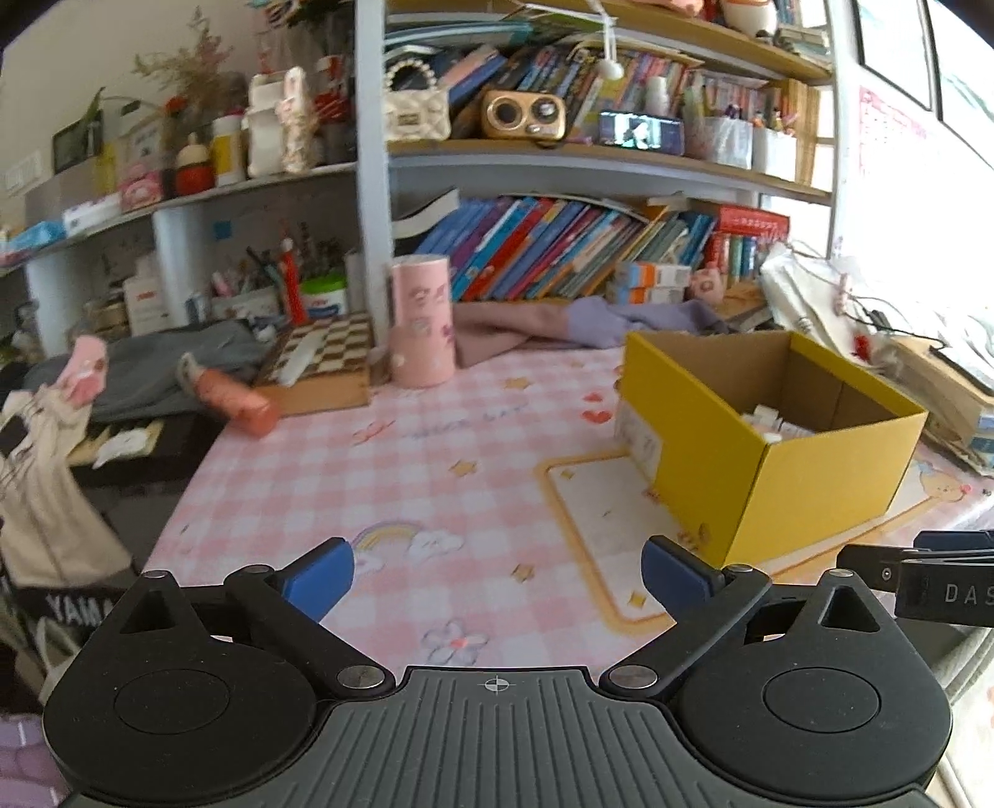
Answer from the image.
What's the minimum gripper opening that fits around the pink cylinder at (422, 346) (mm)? The width of the pink cylinder at (422, 346) is 71 millimetres.
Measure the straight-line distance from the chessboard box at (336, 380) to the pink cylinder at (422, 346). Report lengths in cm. Measured point to point, the chessboard box at (336, 380) and the pink cylinder at (422, 346) are 11.2 centimetres apart.
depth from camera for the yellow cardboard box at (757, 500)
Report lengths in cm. The yellow cardboard box at (757, 500) sits 26.6 centimetres from the camera.
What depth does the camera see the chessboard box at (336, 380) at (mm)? Measured from the camera, the chessboard box at (336, 380) is 515 millimetres away.
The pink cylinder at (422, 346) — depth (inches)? The z-distance from the camera to the pink cylinder at (422, 346) is 21.8 inches.
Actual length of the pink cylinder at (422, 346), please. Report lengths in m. Based on the photo, the length of the pink cylinder at (422, 346) is estimated at 0.163 metres.
